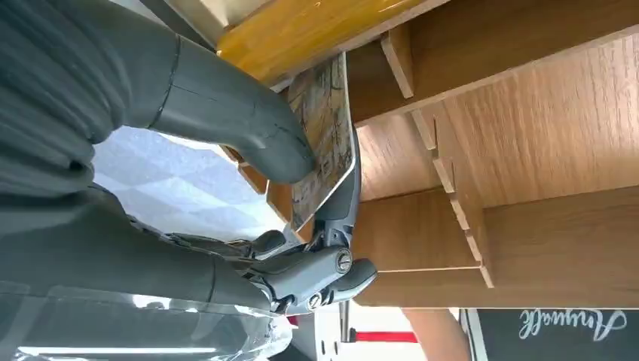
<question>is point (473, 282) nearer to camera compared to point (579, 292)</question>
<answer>No.</answer>
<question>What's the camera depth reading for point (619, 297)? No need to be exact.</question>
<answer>0.15 m, roughly.</answer>
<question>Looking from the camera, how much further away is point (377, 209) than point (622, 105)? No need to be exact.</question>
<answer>Close to 0.08 m.</answer>
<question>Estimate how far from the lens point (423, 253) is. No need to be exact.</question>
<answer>0.19 m.</answer>
